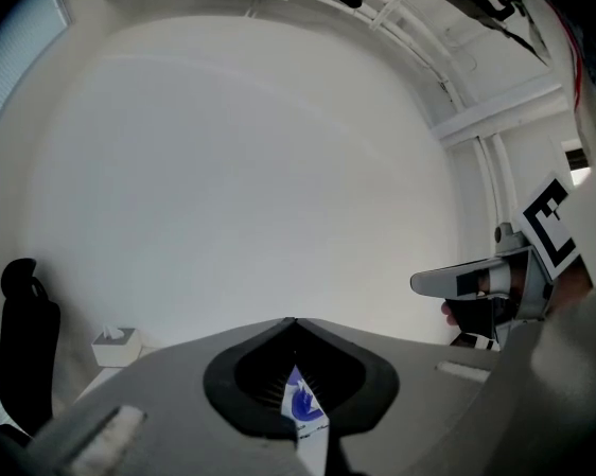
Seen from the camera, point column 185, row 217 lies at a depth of 406 millimeters.
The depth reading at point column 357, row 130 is 667 millimeters.
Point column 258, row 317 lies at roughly 466 millimeters from the camera.
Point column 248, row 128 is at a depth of 486 millimeters.
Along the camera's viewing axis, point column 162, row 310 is 362 millimeters out.
